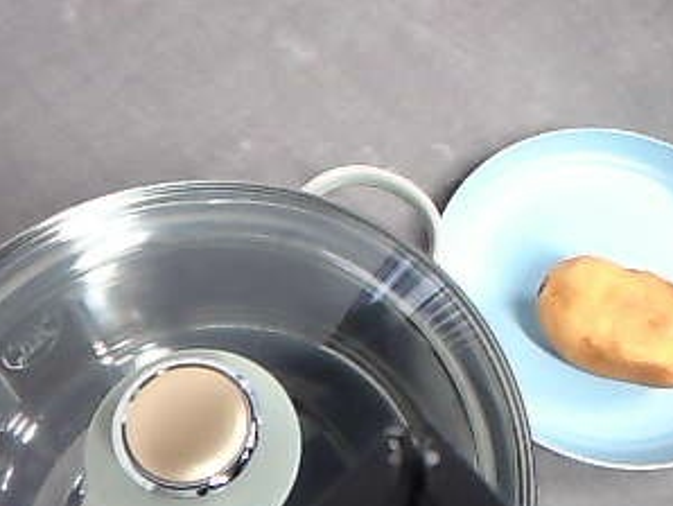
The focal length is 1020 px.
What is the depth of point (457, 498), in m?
0.107
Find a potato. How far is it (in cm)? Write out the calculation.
Position in the image: (624, 324)
Edge pixels: (608, 375), (639, 269)
Span in pixels = √((639 - 608)² + (375 - 269)²) = 110 px
Actual span ≈ 5.6 cm
Depth = focal length · actual span / span in pixels = 1020 · 5.6 / 110 = 51.9 cm
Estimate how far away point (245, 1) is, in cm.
64.9
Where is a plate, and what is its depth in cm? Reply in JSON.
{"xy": [624, 195], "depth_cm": 59.9}
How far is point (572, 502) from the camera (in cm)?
52.0
